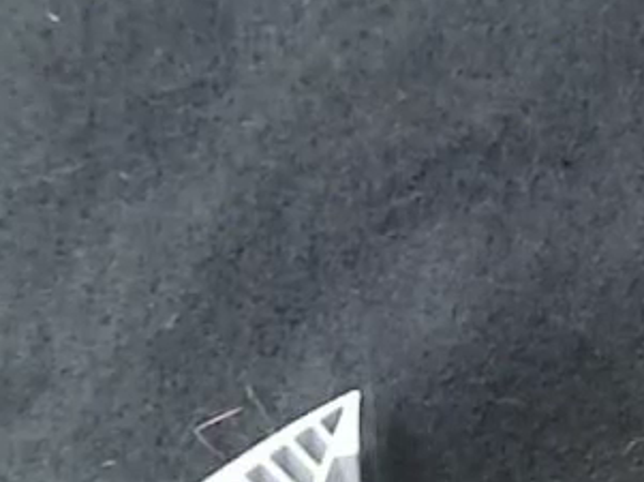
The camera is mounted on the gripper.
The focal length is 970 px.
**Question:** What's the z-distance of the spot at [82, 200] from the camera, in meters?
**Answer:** 0.127 m

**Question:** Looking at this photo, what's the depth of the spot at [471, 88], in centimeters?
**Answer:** 12.2 cm

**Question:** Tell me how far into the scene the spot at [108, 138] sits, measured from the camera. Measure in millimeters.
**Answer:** 126 mm

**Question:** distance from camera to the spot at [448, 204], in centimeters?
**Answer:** 12.3 cm

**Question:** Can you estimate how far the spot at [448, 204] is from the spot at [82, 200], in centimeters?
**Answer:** 4.6 cm

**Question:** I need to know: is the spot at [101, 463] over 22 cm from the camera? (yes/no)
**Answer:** No

